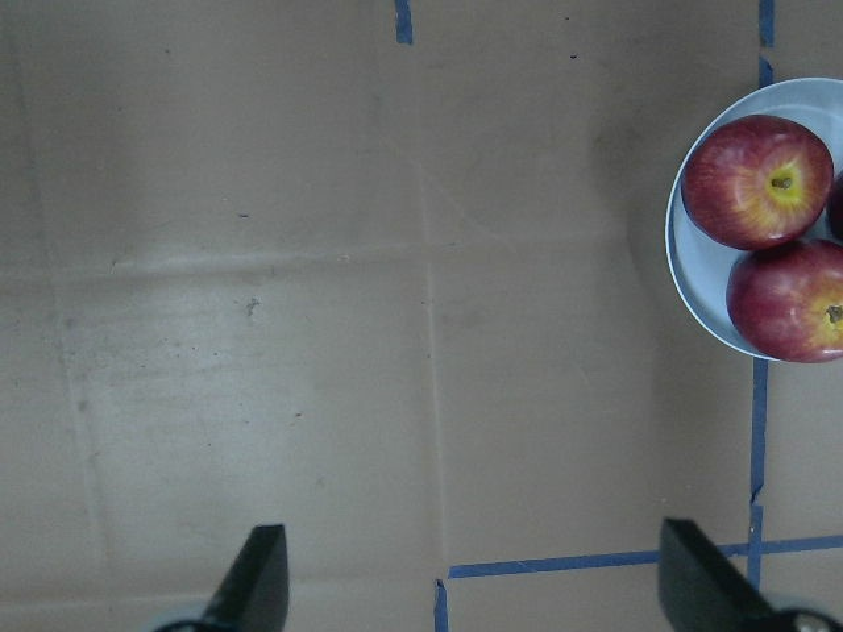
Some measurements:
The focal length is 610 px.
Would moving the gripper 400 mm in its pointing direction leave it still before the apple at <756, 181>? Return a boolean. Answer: false
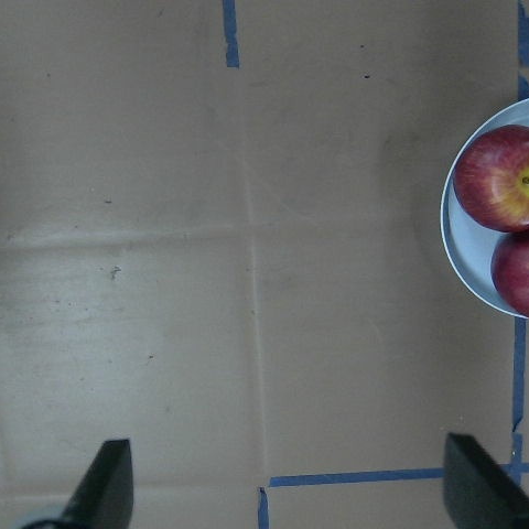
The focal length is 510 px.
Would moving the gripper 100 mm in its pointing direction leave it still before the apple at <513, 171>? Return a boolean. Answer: true
